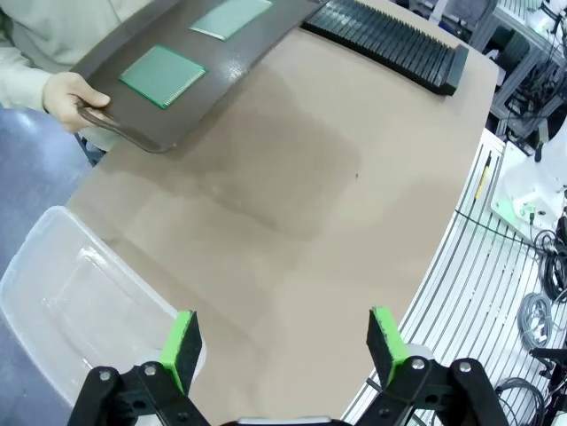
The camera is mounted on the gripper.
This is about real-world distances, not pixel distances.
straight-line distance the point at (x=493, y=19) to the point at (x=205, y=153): 154 cm
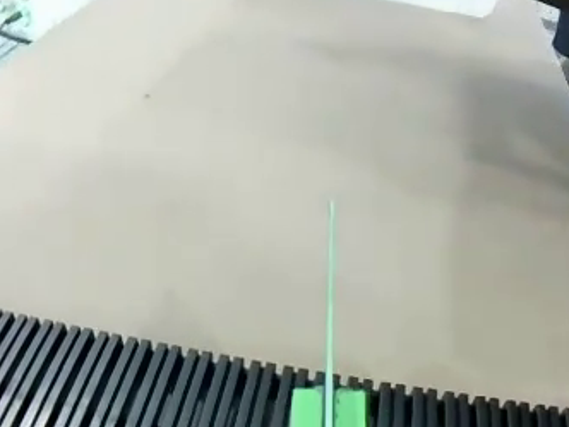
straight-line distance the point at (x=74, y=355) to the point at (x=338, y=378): 13 cm
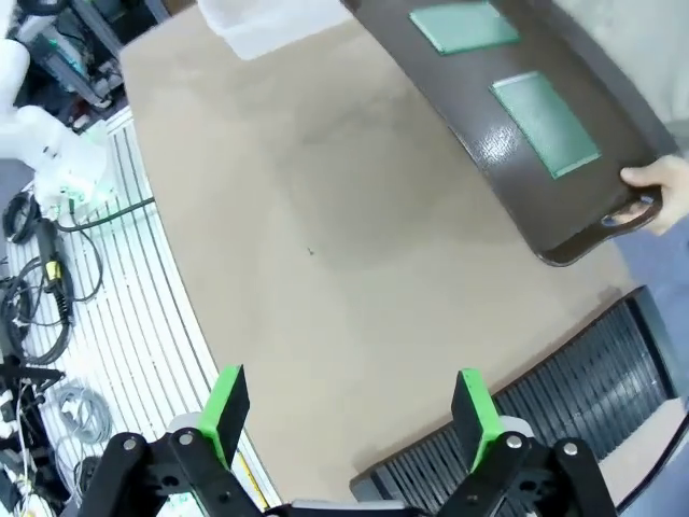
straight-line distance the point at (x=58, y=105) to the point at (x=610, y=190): 268 cm
